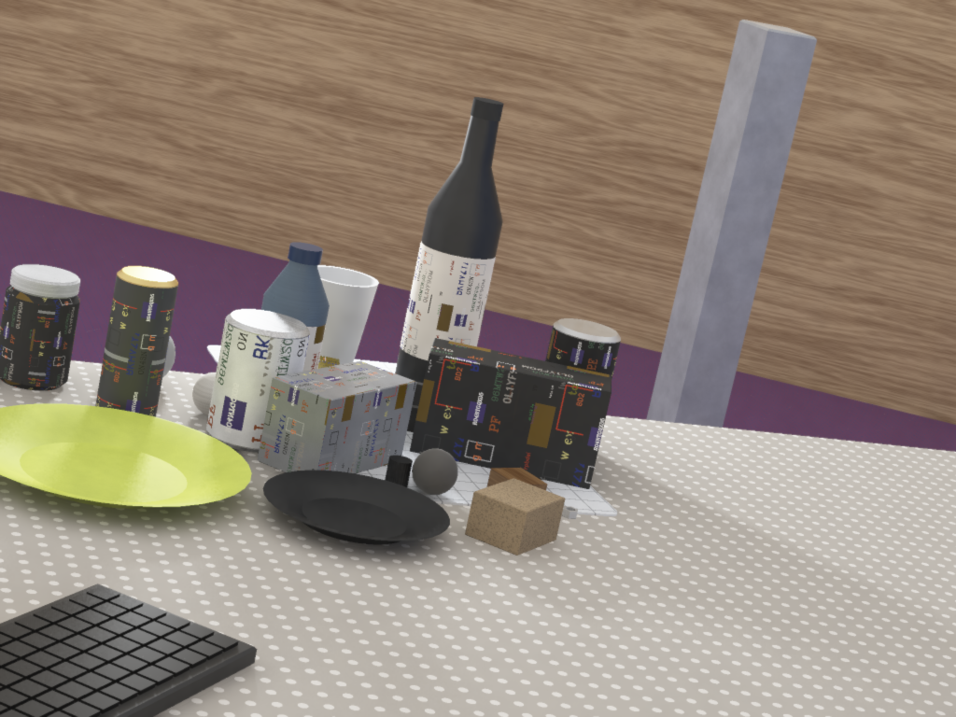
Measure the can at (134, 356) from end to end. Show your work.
Physical span ~ 12.4 cm
Edges: (125, 410), (149, 268)
Span in the image = sqrt((149 - 125)**2 + (410 - 268)**2) = 144 px
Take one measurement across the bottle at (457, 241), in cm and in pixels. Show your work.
Physical span ~ 7.3 cm
Edges: (423, 234), (495, 249)
Span in the image = sqrt((495 - 423)**2 + (249 - 234)**2) = 74 px
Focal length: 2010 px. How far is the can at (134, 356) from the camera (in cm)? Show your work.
Distance from the camera = focal length * physical span / span in the image = 2010 * 12.4 / 144 = 173.1 cm
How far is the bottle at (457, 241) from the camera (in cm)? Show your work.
Distance from the camera = focal length * physical span / span in the image = 2010 * 7.3 / 74 = 198.3 cm
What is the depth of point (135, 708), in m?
1.20
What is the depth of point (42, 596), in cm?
136.1
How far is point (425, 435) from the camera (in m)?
1.83
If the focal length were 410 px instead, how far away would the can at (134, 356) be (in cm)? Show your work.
Distance from the camera = focal length * physical span / span in the image = 410 * 12.4 / 144 = 35.3 cm
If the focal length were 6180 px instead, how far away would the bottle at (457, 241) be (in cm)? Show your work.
Distance from the camera = focal length * physical span / span in the image = 6180 * 7.3 / 74 = 609.6 cm
